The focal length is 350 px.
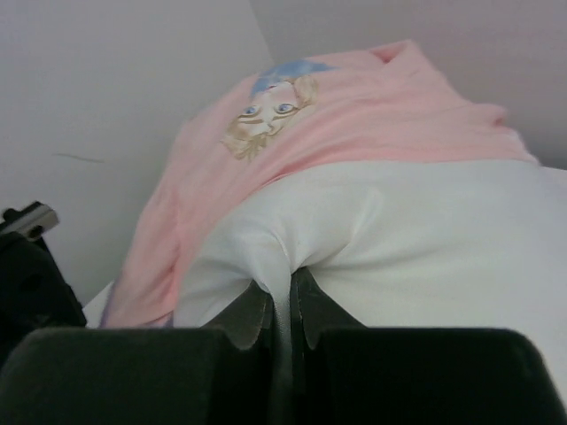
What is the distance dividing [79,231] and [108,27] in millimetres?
350

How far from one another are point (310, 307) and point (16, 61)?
0.61 metres

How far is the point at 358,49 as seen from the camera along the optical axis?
0.56m

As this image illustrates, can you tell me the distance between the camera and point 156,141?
65.7cm

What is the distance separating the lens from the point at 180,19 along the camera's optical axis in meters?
0.61

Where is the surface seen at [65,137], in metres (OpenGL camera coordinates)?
(-0.363, 0.126, -0.562)

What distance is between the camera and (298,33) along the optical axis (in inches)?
25.37

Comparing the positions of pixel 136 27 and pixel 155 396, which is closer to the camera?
pixel 155 396

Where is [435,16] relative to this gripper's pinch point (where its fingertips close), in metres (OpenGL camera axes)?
(0.191, 0.277, -0.292)

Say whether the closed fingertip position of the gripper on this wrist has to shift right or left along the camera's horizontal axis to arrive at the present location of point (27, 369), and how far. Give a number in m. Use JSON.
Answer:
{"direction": "left", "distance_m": 0.022}

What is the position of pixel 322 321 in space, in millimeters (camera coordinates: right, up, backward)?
(8, -25, -81)

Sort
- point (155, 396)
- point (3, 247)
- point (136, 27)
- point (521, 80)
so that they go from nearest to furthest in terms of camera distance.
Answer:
point (155, 396) < point (3, 247) < point (521, 80) < point (136, 27)

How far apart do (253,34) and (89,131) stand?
1.228 ft

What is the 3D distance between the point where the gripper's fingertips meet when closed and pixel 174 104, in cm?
59.8

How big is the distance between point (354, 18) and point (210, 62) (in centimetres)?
29.2

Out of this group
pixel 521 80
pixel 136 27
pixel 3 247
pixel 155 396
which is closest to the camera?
pixel 155 396

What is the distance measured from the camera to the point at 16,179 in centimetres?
53.9

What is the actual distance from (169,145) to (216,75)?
0.17 m

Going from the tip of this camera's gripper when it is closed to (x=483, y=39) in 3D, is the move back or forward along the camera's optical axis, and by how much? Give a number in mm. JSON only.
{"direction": "forward", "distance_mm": 269}

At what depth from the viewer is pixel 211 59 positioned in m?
0.67

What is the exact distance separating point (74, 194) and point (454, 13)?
2.086ft

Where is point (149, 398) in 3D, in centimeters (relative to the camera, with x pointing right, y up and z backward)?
(-1.2, -1.6, -3.0)

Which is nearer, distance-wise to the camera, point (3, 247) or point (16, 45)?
point (3, 247)

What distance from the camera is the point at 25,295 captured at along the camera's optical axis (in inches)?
4.91

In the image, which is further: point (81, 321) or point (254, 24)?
point (254, 24)

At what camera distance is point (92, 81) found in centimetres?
56.0

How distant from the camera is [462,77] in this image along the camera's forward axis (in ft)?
1.54
